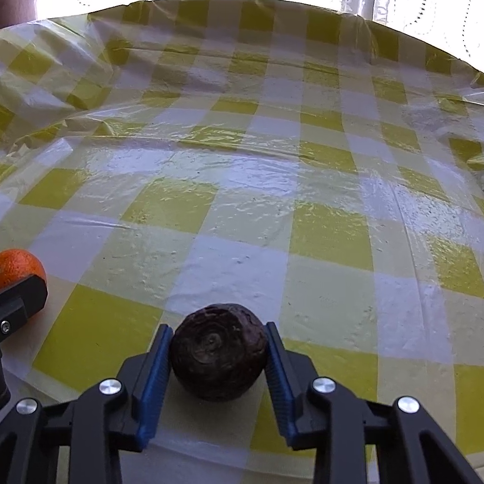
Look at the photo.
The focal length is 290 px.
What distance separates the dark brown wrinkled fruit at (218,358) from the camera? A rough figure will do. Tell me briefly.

The dark brown wrinkled fruit at (218,358) sits about 4 inches away.

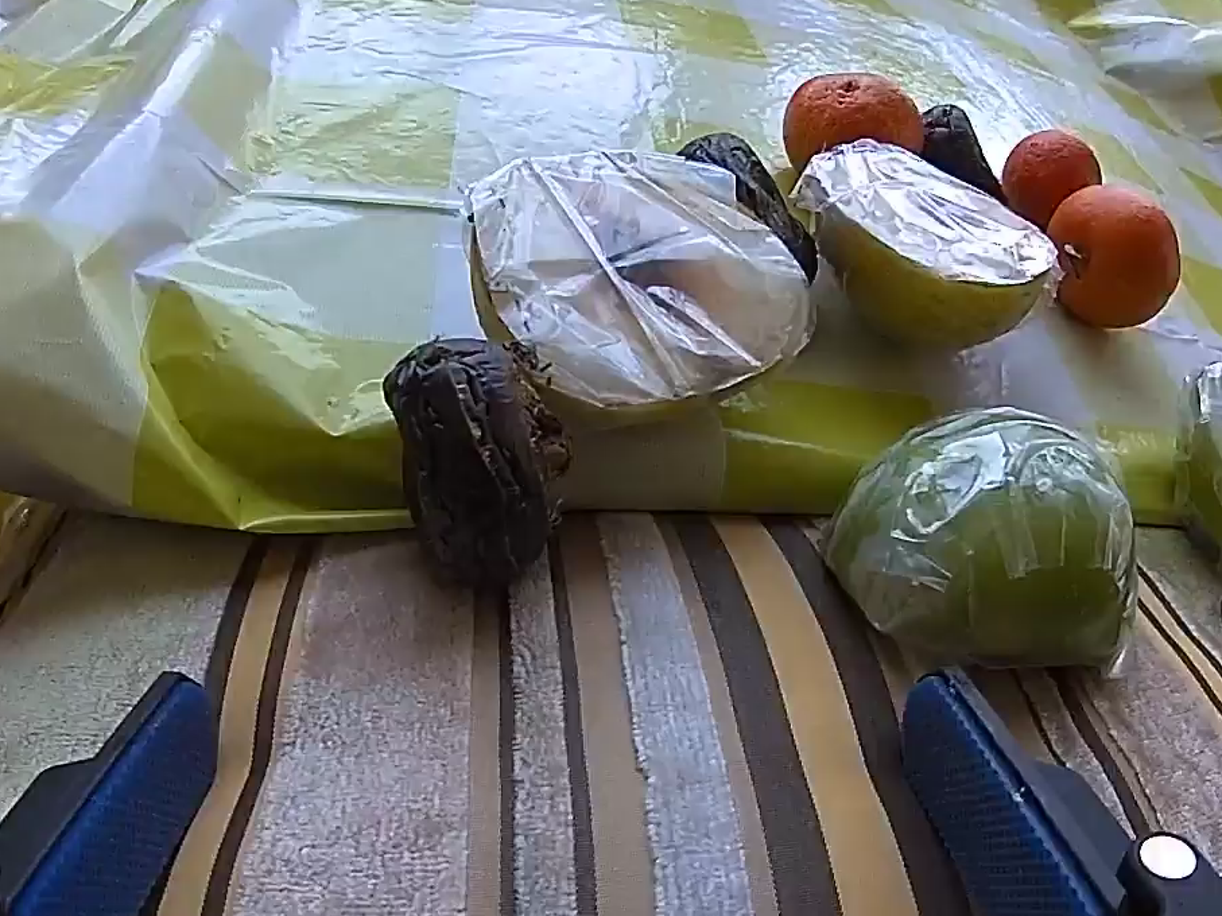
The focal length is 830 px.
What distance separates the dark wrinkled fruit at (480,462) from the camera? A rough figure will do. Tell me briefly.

The dark wrinkled fruit at (480,462) sits about 5 inches away.

